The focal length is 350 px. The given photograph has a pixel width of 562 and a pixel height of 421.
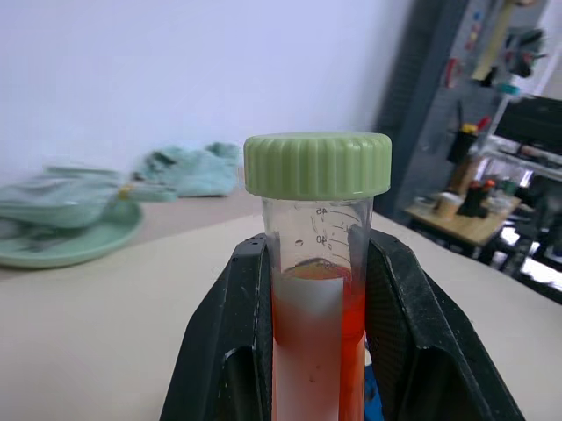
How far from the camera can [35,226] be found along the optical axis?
389 mm

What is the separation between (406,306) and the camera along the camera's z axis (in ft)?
0.21

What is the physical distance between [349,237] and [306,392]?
0.138ft

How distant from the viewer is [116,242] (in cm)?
40.2

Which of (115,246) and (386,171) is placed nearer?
(386,171)

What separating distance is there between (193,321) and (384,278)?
40 mm

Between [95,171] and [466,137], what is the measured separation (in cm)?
117.6

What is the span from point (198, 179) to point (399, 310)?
1.933ft

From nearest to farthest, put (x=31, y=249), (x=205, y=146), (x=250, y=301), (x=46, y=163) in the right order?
(x=250, y=301) → (x=31, y=249) → (x=46, y=163) → (x=205, y=146)

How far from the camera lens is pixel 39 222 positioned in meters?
0.38

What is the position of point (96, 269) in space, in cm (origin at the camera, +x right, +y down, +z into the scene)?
(-20.4, 6.0, 38.4)

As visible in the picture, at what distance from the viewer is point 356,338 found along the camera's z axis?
0.09m

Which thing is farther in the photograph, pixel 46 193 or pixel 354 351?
pixel 46 193

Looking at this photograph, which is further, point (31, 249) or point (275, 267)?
point (31, 249)

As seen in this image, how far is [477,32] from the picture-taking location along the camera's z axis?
3.316 feet

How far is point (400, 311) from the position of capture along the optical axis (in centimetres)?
6.4

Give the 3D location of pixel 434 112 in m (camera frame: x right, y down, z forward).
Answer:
(0.469, -0.312, 1.043)

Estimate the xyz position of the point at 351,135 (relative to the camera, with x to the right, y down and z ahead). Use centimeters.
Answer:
(1.5, -1.7, 7.2)

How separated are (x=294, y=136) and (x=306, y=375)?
59 mm

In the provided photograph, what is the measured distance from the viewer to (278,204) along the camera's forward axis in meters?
0.08

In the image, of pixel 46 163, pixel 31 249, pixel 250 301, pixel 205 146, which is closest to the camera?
pixel 250 301

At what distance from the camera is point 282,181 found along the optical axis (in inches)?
2.83

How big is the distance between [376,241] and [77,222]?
40.1 centimetres
